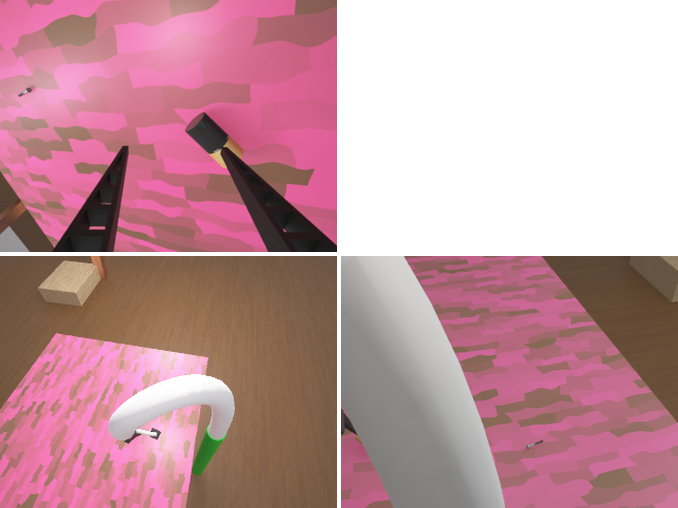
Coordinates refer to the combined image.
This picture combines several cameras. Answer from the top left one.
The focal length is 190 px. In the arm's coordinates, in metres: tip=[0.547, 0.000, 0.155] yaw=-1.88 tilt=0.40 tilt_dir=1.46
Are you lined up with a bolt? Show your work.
Bolt: pixel (24, 93)
Spot straight below the gripper: (192, 109)
Error right in the picture ≈ -0.246 m
Error up in the picture ≈ -0.023 m (measured in the arm's xy plane; from this camera angle, the point appears above the landing spot)
Picture right, in the arm's axes = (cos(yaw), sin(yaw)) = (cos(-1.88), sin(-1.88)) = (-0.304, -0.953)
Picture up, in the arm's axes = (-sin(yaw), cos(yaw)) = (0.953, -0.304)
Move = error right · picture right + error up · picture up = -0.246 · (-0.304, -0.953) + (-0.023) · (0.953, -0.304) = (0.053, 0.241) m
Target = tip + move = (0.547, 0.000) + (0.053, 0.241) = (0.600, 0.241) m
Distance to move = √(0.053² + 0.241²) = 0.247 m
Lined up (within 0.02 m)? 0.247 ≥ 0.02, so no
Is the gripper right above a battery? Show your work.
Battery: pixel (212, 137)
Spot straight below the gripper: (192, 109)
Error right in the picture ≈ 0.024 m
Error up in the picture ≈ -0.011 m
Picture right, in the arm's axes = (cos(yaw), sin(yaw)) = (cos(-1.88), sin(-1.88)) = (-0.304, -0.953)
Picture up, in the arm's axes = (-sin(yaw), cos(yaw)) = (0.953, -0.304)
Move = error right · picture right + error up · picture up = 0.024 · (-0.304, -0.953) + (-0.011) · (0.953, -0.304) = (-0.018, -0.020) m
Target = tip + move = (0.547, 0.000) + (-0.018, -0.020) = (0.529, -0.020) m
Distance to move = √((-0.018)² + (-0.020)²) = 0.027 m
Lined up (within 0.02 m)? 0.027 ≥ 0.02, so no
